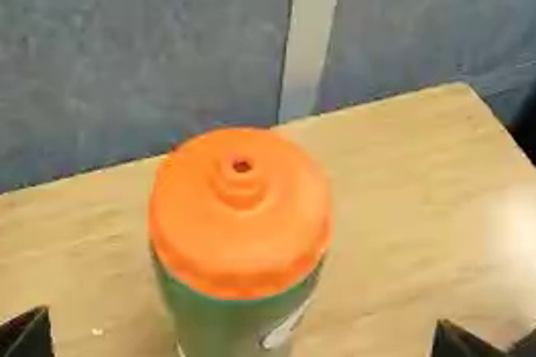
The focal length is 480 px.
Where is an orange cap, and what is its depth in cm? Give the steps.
Location: (242, 197)
Edges: (149, 213), (329, 213)
Apparent size = 329 - 149 = 180 px
Physical size ≈ 6.6 cm
Depth = focal length · physical size / apparent size = 480 · 6.6 / 180 = 17.6 cm
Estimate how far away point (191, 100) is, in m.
0.445
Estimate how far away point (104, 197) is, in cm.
41.9
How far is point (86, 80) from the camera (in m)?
0.386
